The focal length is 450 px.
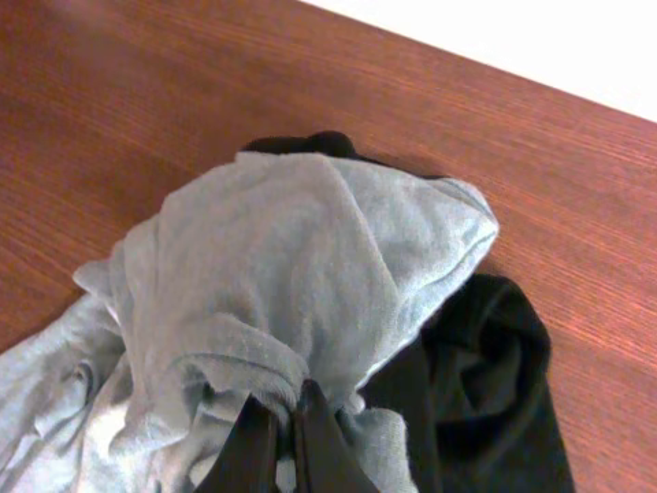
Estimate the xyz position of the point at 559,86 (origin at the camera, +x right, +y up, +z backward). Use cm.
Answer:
(14.9, 10.3, -30.0)

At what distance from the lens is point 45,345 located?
241 millimetres

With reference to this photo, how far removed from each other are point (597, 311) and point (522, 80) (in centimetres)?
15.3

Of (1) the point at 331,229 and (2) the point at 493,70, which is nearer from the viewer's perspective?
(1) the point at 331,229

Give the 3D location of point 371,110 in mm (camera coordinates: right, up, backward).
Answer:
(28, 89, -295)

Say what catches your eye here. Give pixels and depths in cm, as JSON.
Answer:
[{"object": "grey-teal shirt", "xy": [290, 260], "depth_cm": 12.1}]

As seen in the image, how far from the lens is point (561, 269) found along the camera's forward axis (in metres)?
0.270

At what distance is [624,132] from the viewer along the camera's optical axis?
11.53 inches

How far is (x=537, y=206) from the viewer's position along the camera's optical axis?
27.9 centimetres

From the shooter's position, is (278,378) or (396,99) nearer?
(278,378)

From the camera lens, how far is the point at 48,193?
278 mm

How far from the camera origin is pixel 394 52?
307 mm

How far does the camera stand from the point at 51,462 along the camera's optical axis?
216 mm

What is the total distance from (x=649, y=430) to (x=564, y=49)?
0.218m

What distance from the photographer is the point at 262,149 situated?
0.280 metres

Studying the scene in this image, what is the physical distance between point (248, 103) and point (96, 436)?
21.8cm

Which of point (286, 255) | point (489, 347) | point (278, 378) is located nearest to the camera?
point (278, 378)

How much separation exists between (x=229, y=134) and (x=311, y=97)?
60mm
